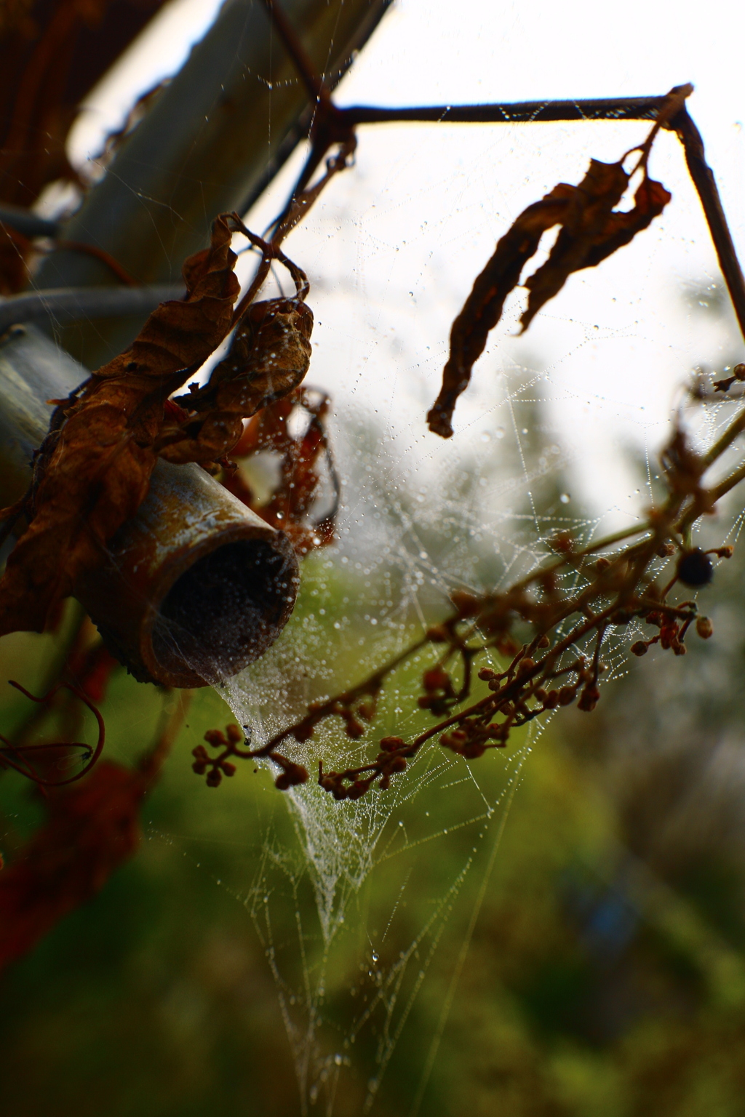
**How big is the pipe opening near (225, 609) along its longest side? [cm] Reply in plain English.**
Somewhere around 4.0 cm.

**Looking at this photo, what's the depth of the curled dead leaf near (563, 259)? [cm] Reply in plain English.**
The depth is 14.8 cm.

**Please compute the straight-line distance between the curled dead leaf near (563, 259) and the pipe opening near (225, 609). [cm] Reply in plain English.**
Around 11.1 cm, point to point.

**Give an estimate of the overall length of the curled dead leaf near (563, 259). [cm] Reply in plain English.**
Maybe 6.9 cm.

